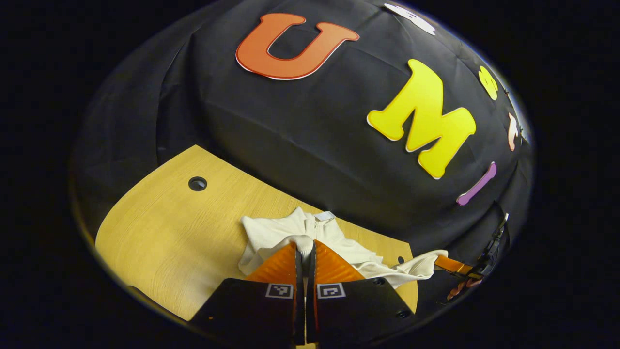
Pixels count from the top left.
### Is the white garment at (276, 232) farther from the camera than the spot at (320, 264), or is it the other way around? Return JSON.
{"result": "white garment at (276, 232)"}

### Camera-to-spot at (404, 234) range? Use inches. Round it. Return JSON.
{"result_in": 22}

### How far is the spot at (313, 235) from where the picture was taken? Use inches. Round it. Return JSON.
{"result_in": 16}

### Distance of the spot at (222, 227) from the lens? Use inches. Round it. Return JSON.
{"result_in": 12}

